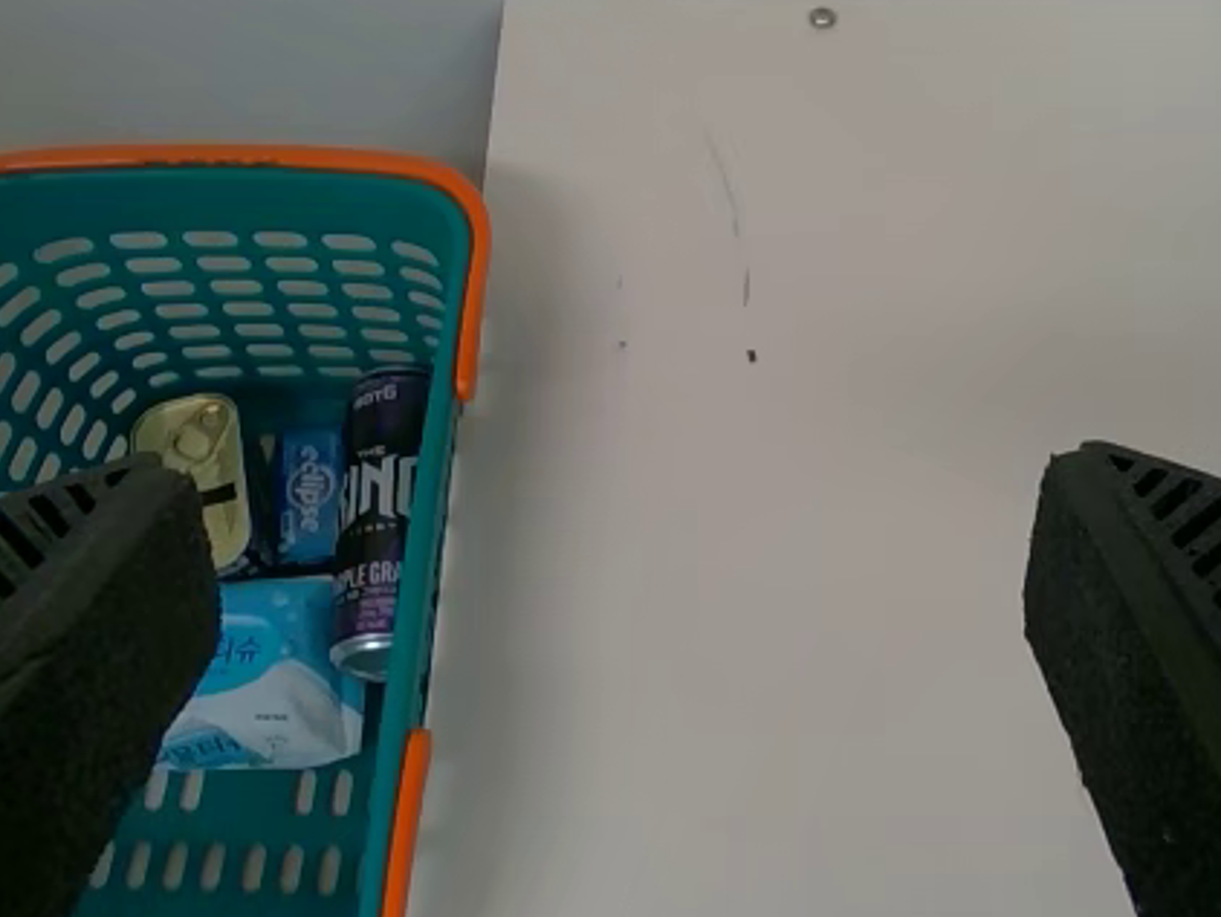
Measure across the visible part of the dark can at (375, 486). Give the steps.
Physical span ≈ 15.7 cm
Edge pixels: (349, 670), (392, 369)
Span in pixels = √((392 - 349)² + (670 - 369)²) = 304 px
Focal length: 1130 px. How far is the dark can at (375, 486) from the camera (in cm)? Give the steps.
Distance = focal length × physical span / span in pixels = 1130 × 15.7 / 304 = 58.4 cm
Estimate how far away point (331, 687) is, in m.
0.543
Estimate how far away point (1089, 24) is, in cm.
59.7
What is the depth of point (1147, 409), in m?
0.492
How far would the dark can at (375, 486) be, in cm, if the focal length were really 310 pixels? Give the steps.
Distance = focal length × physical span / span in pixels = 310 × 15.7 / 304 = 16.0 cm
